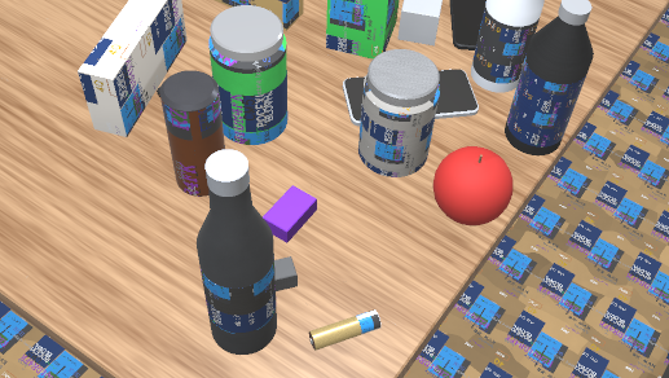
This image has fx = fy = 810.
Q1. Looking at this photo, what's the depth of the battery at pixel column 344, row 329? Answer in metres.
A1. 0.738

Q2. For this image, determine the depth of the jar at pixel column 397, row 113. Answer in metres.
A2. 0.789

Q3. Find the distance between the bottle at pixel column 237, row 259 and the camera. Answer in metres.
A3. 0.624

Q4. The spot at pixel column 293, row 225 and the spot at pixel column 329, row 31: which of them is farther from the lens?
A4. spot at pixel column 329, row 31

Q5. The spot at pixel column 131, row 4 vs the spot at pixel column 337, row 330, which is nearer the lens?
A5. spot at pixel column 337, row 330

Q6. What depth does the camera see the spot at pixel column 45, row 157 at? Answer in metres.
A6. 0.874

